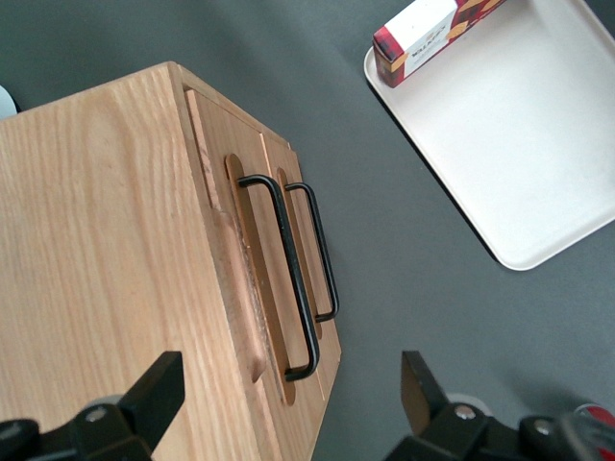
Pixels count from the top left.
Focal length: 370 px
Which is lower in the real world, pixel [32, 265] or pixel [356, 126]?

pixel [356, 126]

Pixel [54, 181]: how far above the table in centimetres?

33.8

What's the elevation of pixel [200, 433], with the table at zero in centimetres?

34.0

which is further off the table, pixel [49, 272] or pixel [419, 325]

pixel [49, 272]

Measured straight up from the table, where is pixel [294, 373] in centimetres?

27.8

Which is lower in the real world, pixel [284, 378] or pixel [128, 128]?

pixel [284, 378]

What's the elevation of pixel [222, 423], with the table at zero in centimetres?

34.0

